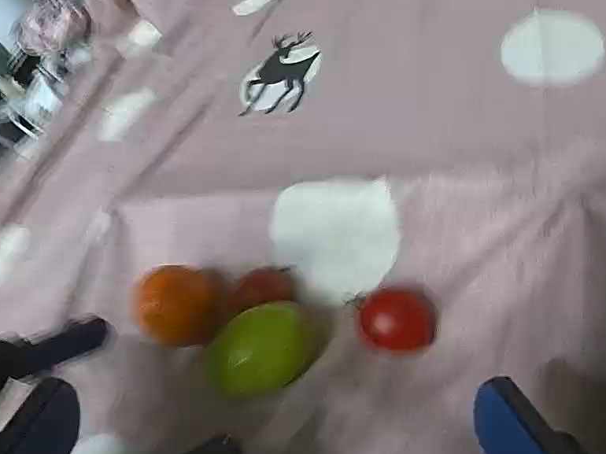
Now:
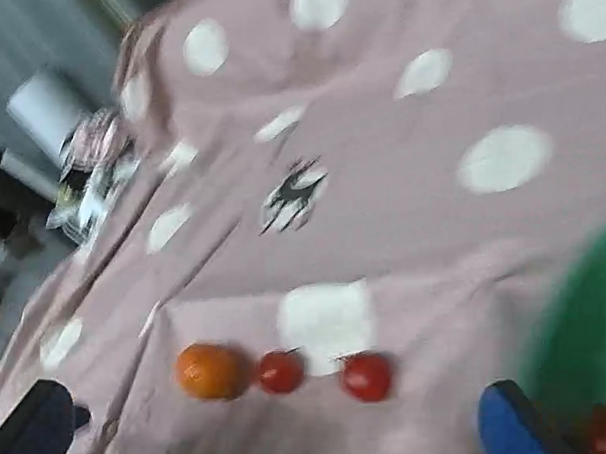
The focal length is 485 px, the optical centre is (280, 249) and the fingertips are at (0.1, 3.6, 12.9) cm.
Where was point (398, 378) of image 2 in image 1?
[444, 320]
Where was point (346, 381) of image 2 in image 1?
[368, 322]
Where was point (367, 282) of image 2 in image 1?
[392, 181]
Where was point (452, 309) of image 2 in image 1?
[517, 228]
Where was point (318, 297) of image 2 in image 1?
[324, 199]
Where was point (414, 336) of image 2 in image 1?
[462, 261]
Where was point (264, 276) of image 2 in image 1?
[246, 168]
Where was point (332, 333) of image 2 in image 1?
[345, 248]
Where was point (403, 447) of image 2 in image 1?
[452, 418]
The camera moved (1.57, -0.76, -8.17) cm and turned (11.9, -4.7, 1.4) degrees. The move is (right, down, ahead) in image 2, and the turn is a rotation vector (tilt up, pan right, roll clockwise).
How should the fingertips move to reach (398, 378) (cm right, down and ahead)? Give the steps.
Match in image 1: (444, 320)
Lens distortion: small
Without the rotation = (444, 320) rotated by (-11.9, 4.7, -1.4) degrees = (503, 427)
Shift in x = 503 - 398 = 105 px
Pixels from centre = 503 - 280 = 223 px
Depth = (focal length × move right - pixels from centre × move ahead) / shift = (485 × 1.57 - 223 × (-8.17)) / 105 = (761.45 - (-1821.91)) / 105 = 2583.36 / 105 = 24.6 cm
Right of the camera ≈ 6.2 cm
Down from the camera ≈ 6.8 cm
From the fingertips = (right, down, depth) - fingertips = (6.2, 6.8, 24.6) - (0.1, 3.6, 12.9) = (6.1, 3.2, 11.7) cm
Between the fingers? no
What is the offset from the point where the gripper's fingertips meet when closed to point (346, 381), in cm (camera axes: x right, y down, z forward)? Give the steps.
Match in image 1: (368, 322)
Lens distortion: small
Without the rotation = (368, 322) rotated by (-11.9, 4.7, -1.4) degrees = (419, 430)
Shift in x = 419 - 346 = 73 px
Pixels from centre = 419 - 280 = 139 px
Depth = (focal length × move right - pixels from centre × move ahead) / shift = (485 × 1.57 - 139 × (-8.17)) / 73 = (761.45 - (-1135.63)) / 73 = 1897.08 / 73 = 26.0 cm
Right of the camera ≈ 3.6 cm
Down from the camera ≈ 7.3 cm
From the fingertips = (right, down, depth) - fingertips = (3.6, 7.3, 26.0) - (0.1, 3.6, 12.9) = (3.5, 3.7, 13.1) cm
Between the fingers? no
